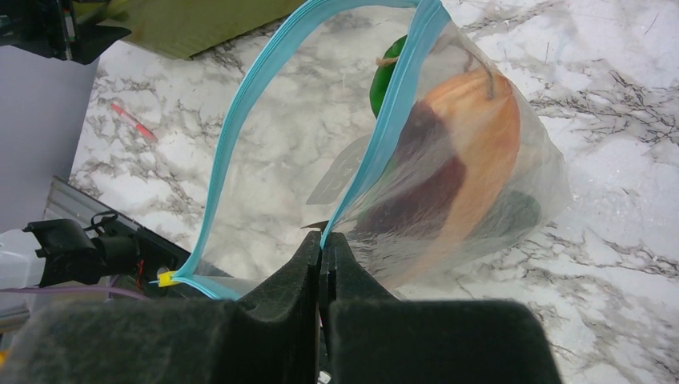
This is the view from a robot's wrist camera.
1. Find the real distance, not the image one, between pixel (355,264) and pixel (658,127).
Around 35.3 centimetres, point to point.
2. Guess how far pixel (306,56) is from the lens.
46.2 centimetres from the camera.
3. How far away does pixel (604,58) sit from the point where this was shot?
Around 32.5 centimetres.
